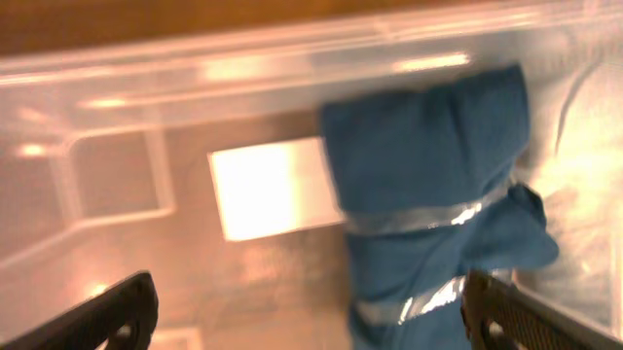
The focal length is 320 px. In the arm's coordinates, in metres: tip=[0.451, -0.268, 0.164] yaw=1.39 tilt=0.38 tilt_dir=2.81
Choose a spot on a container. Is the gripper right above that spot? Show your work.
Container: pixel (124, 115)
Spot straight below the gripper: (299, 200)
Offset right in the picture: about -0.136 m
Offset up in the picture: about 0.068 m
Picture right, in the arm's axes = (cos(yaw), sin(yaw)) = (cos(1.39), sin(1.39)) = (0.180, 0.984)
Picture up, in the arm's axes = (-sin(yaw), cos(yaw)) = (-0.984, 0.180)
Move = offset right * picture right + offset up * picture up = -0.136 * (0.180, 0.984) + 0.068 * (-0.984, 0.180) = (-0.091, -0.122) m
Target = tip + move = (0.451, -0.268) + (-0.091, -0.122) = (0.360, -0.390) m
Distance to move = sqrt((-0.091)^2 + (-0.122)^2) = 0.152 m
Lined up (within 0.02 m)? 0.152 >= 0.02, so no
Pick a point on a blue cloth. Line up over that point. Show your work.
Blue cloth: pixel (424, 147)
Spot straight below the gripper: (299, 200)
Offset right in the picture: about 0.069 m
Offset up in the picture: about 0.043 m
Picture right, in the arm's axes = (cos(yaw), sin(yaw)) = (cos(1.39), sin(1.39)) = (0.180, 0.984)
Picture up, in the arm's axes = (-sin(yaw), cos(yaw)) = (-0.984, 0.180)
Move = offset right * picture right + offset up * picture up = 0.069 * (0.180, 0.984) + 0.043 * (-0.984, 0.180) = (-0.030, 0.076) m
Target = tip + move = (0.451, -0.268) + (-0.030, 0.076) = (0.421, -0.192) m
Distance to move = sqrt((-0.030)^2 + 0.076^2) = 0.082 m
Lined up before moving (within 0.02 m)? 0.082 >= 0.02, so no
